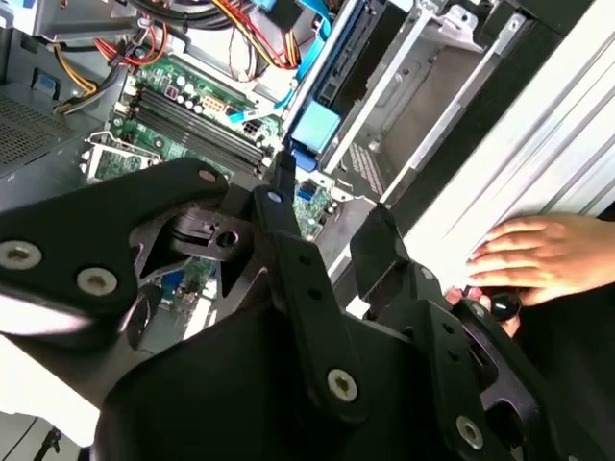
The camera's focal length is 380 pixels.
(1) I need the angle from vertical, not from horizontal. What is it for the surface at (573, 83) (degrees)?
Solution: 90
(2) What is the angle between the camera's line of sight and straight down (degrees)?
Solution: 30
